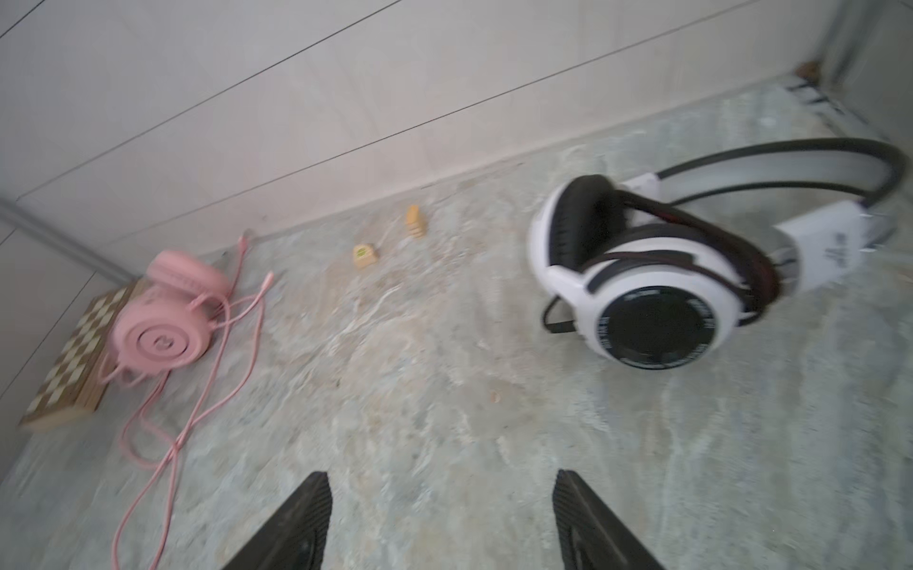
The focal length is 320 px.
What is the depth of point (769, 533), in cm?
19.2
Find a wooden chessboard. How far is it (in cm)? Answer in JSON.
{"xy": [71, 393], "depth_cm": 49.3}
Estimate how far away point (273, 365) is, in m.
0.411
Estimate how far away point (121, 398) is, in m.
0.493
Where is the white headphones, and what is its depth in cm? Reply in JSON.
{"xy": [664, 283], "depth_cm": 19.6}
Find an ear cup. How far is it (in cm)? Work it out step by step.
Pixel: (587, 218)
Edges: (548, 252), (615, 188)
Size in pixels = sqrt((615 - 548)**2 + (252 - 188)**2) = 93 px
Actual size ~ 7.5 cm
Distance from the camera = focal length * actual size / size in pixels = 320 * 7.5 / 93 = 25.8 cm
